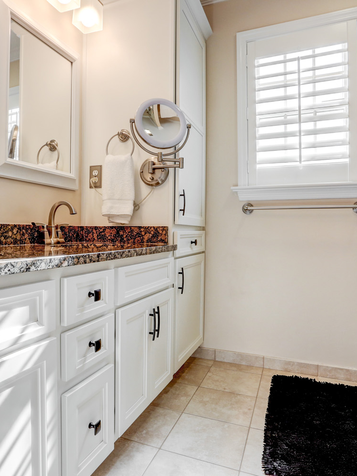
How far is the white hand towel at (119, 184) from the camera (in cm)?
190.8
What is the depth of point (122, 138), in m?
1.98
